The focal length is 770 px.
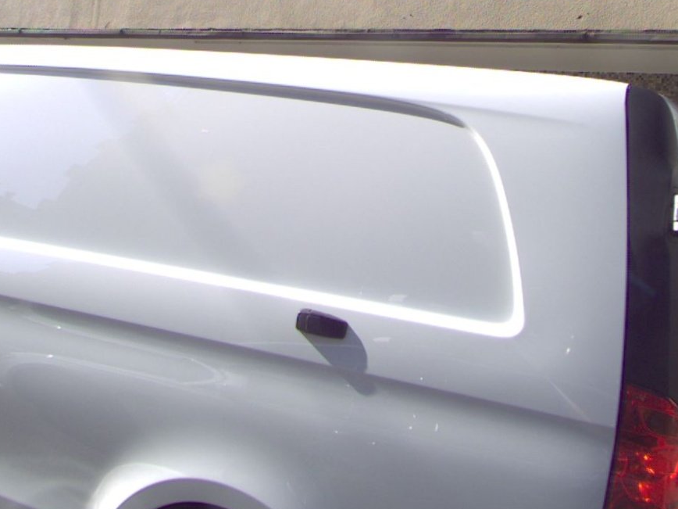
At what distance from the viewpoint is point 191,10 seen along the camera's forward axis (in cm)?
975

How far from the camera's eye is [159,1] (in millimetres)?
9986

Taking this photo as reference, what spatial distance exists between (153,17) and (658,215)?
9769 millimetres

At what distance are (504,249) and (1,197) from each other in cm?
159

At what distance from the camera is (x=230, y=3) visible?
9463 mm

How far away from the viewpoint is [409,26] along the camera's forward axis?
8.27m

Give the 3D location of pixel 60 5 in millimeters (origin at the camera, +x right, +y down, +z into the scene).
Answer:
(-4110, -3522, 10945)

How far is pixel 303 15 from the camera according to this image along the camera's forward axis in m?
8.92

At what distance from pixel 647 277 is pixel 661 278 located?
0.11ft

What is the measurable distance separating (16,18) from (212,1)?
380 centimetres

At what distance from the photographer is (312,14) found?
29.1 feet

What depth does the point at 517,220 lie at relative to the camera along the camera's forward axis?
5.55 feet

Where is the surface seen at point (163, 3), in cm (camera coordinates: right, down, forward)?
(-235, -323, 1000)

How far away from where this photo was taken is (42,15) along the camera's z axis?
11.2 metres

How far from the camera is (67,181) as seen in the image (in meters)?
2.26

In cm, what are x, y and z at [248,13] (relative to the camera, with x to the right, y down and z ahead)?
(-113, -287, 930)

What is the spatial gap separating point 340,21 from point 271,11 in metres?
1.01
